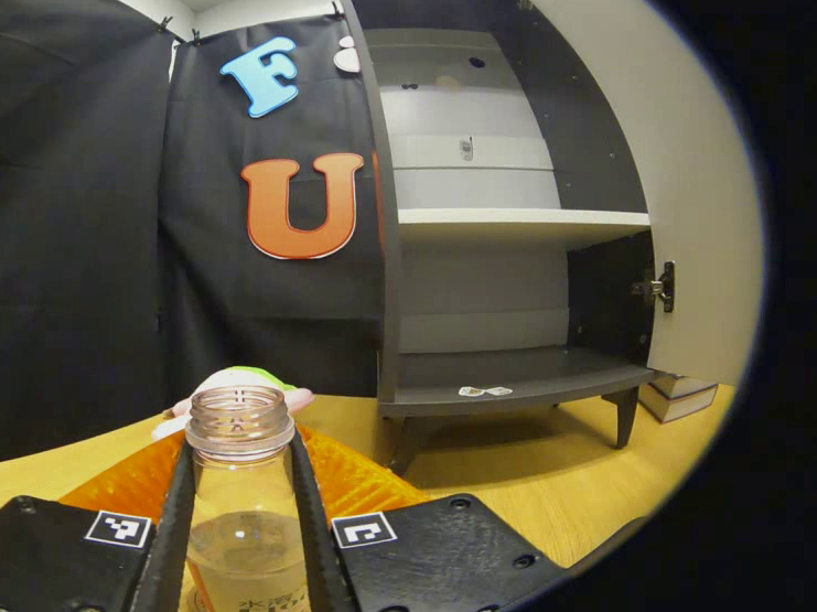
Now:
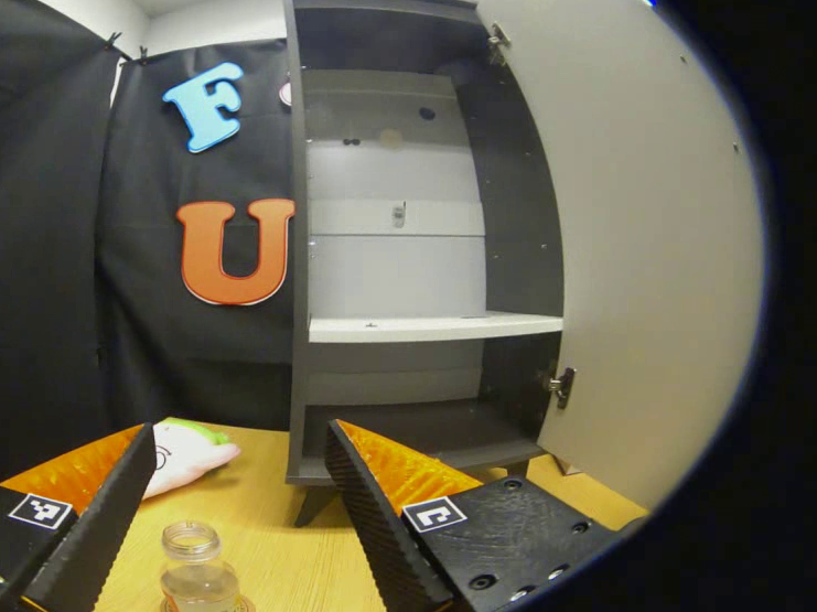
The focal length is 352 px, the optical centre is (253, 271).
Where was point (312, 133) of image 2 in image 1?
[372, 80]
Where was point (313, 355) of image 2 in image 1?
[402, 293]
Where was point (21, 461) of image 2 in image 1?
[66, 427]
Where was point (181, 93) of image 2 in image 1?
[237, 66]
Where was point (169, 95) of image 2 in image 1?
[225, 68]
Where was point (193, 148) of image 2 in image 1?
[253, 113]
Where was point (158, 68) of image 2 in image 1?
[212, 48]
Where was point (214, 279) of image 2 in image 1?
[281, 234]
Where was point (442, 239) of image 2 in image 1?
[513, 172]
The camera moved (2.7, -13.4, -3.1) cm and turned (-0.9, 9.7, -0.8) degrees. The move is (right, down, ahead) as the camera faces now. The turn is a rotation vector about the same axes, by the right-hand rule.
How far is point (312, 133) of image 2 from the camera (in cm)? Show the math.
Same point in image 1: (372, 80)
Lens distortion: too large to triangulate
Depth by eye ≈ 64.1 cm
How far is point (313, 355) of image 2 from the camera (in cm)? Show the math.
Same point in image 1: (402, 293)
Lens distortion: too large to triangulate
Depth by eye ≈ 60.0 cm
